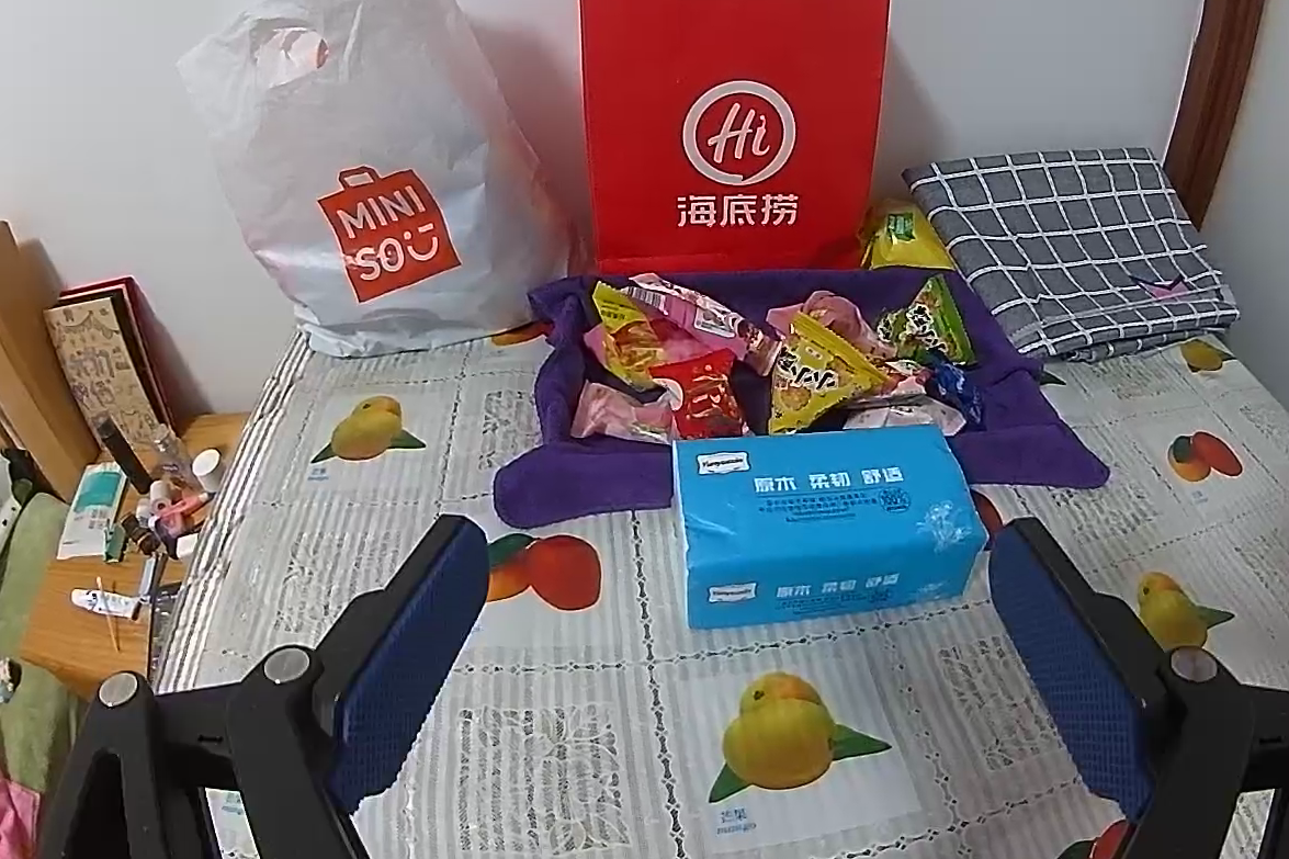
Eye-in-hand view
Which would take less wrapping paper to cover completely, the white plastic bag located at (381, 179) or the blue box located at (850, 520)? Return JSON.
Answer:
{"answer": "the blue box"}
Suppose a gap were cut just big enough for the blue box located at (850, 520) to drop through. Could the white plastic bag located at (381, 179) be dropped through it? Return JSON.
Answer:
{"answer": "no"}
